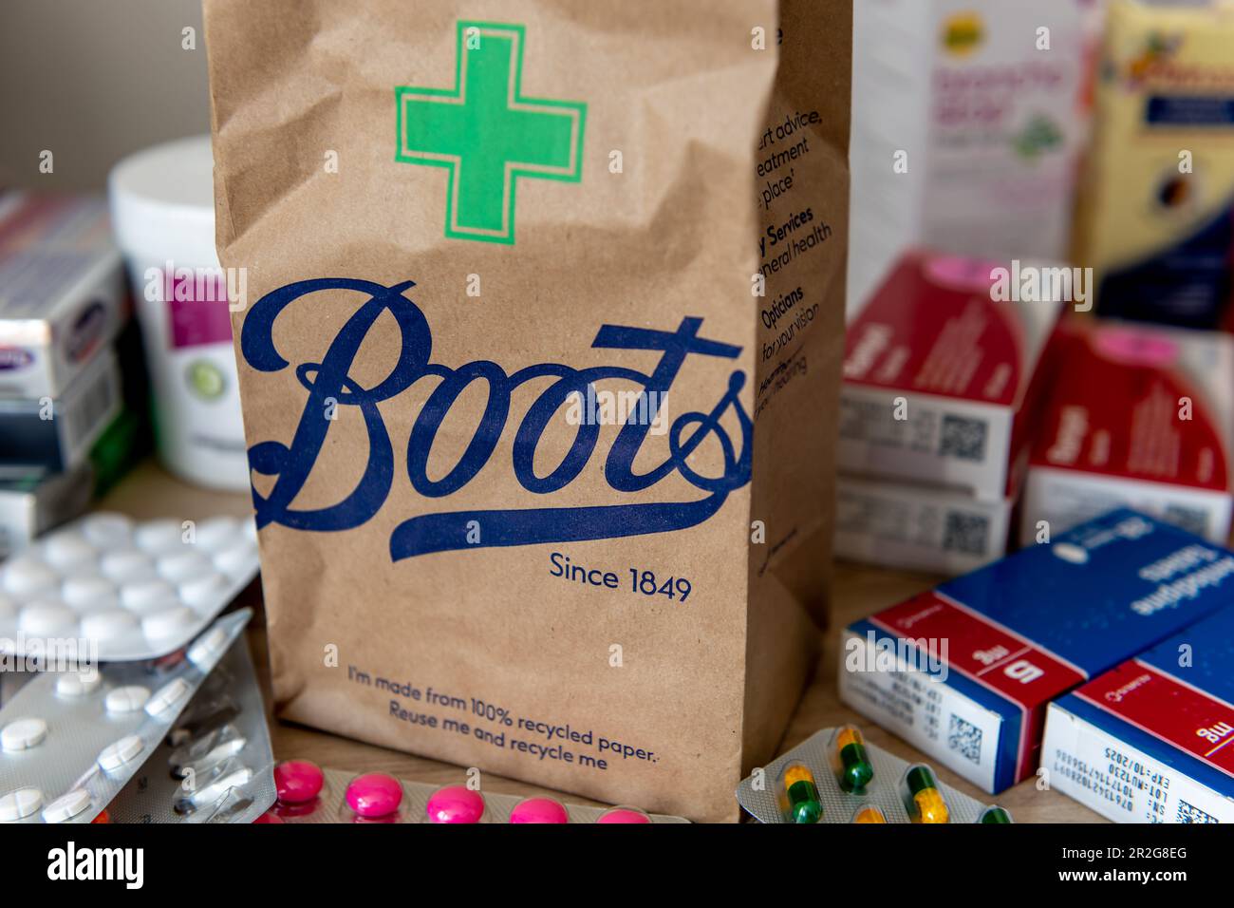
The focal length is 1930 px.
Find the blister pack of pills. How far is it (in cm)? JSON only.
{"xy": [419, 801], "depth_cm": 39.2}
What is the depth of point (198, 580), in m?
0.435
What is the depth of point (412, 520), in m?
0.385
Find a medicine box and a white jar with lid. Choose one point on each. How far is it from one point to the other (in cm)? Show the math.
Medicine box: at (943, 379), depth ≈ 46.2 cm
White jar with lid: at (183, 309), depth ≈ 47.4 cm
Gap across the image ≈ 18.6 cm
Depth gap = 47.4 − 46.2 = 1.2 cm
Total distance = √(gap across the image² + depth gap²) = √(18.6² + 1.2²) = 18.6 cm
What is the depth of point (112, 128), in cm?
56.1
